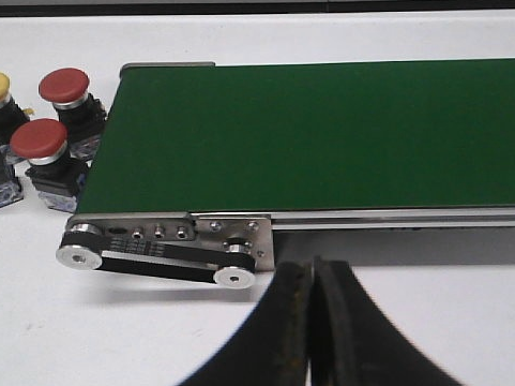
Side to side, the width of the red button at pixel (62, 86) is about 3.6 cm.
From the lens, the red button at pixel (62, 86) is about 41.6 cm away.
